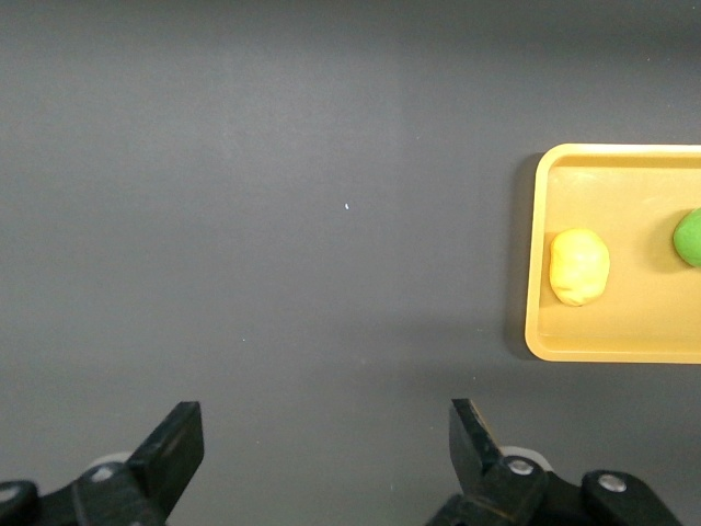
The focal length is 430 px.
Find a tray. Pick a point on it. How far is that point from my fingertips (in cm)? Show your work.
Where the fingertips would meet: pixel (327, 428), depth ≈ 16.4 cm
Tray: pixel (629, 192), depth ≈ 52.2 cm
Ahead = object depth - fingertip depth = 52.2 - 16.4 = 35.8 cm
Right of the fingertips ≈ 35.2 cm
Down from the fingertips ≈ -15.6 cm
Total distance = sqrt(ahead^2 + right^2 + down^2) = sqrt(35.8^2 + 35.2^2 + (-15.6)^2) = 52.6 cm
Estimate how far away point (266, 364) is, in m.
0.565
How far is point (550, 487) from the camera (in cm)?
10.1
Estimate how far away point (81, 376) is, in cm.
57.3
